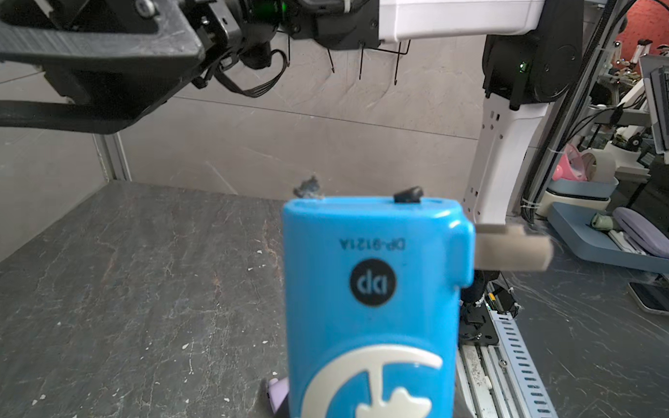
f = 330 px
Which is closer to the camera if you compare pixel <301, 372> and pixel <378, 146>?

pixel <301, 372>

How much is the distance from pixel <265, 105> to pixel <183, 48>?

approx. 24.3 in

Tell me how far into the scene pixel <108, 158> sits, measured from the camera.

approx. 31.8 in

